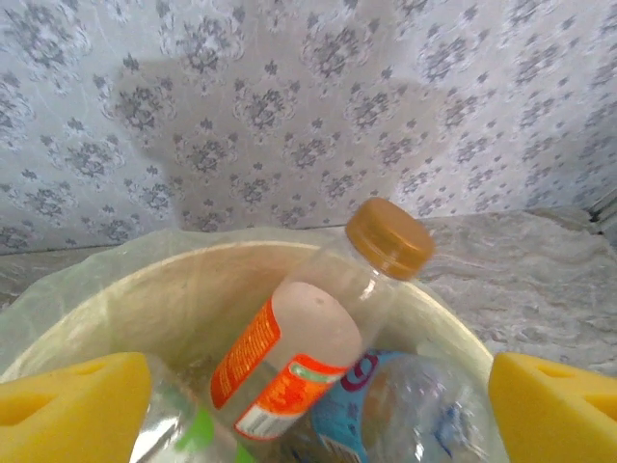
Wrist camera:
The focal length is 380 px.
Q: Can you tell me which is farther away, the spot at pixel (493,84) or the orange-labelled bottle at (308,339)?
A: Probably the spot at pixel (493,84).
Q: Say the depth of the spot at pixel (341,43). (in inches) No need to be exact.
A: Around 13 inches.
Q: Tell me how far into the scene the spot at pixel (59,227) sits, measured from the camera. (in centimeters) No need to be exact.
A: The camera is 45 centimeters from the spot at pixel (59,227).
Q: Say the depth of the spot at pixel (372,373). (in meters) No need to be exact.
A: I'd say 0.21 meters.
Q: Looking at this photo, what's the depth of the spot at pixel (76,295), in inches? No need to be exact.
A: Close to 7 inches.
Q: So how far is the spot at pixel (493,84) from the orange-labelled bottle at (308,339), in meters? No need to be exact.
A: Close to 0.38 meters.
